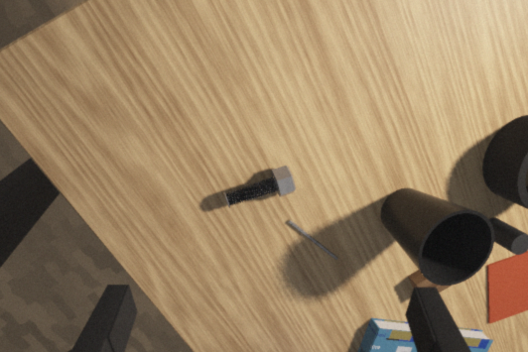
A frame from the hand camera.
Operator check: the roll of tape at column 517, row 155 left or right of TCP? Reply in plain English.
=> The roll of tape lies to the gripper's right.
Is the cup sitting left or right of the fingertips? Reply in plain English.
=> Horizontally, the cup is offset from the gripper to the right.
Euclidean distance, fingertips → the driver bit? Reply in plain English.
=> The distance separating the driver bit from the fingertips is 302 mm.
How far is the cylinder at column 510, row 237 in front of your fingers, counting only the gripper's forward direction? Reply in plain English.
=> The axial distance from the jaws to the cylinder at column 510, row 237 is 241 mm.
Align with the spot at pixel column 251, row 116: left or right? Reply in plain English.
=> Relative to my fingers, the spot at pixel column 251, row 116 is on my left.
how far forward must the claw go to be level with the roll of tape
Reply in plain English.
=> The fingertips would draw even with the roll of tape after a forward move of 262 mm.
